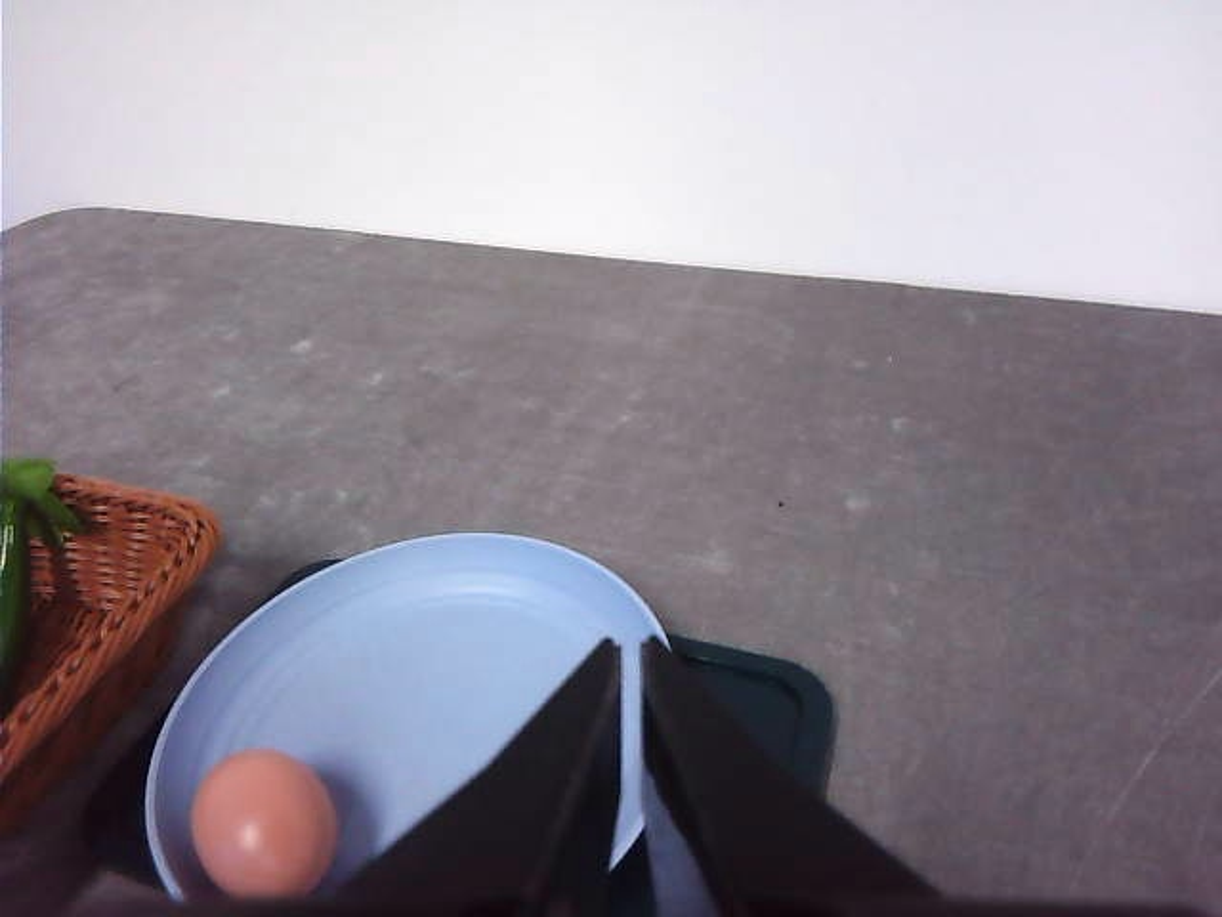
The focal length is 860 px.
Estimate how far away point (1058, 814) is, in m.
0.327
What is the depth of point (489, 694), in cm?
37.2
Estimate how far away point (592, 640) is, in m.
0.386
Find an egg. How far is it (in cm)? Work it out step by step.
Pixel: (264, 824)
Opposite edges: (189, 824), (338, 824)
Span in pixels = 338 - 189 = 149 px
Actual span ≈ 4.8 cm
Distance = focal length × actual span / span in pixels = 860 × 4.8 / 149 = 27.7 cm
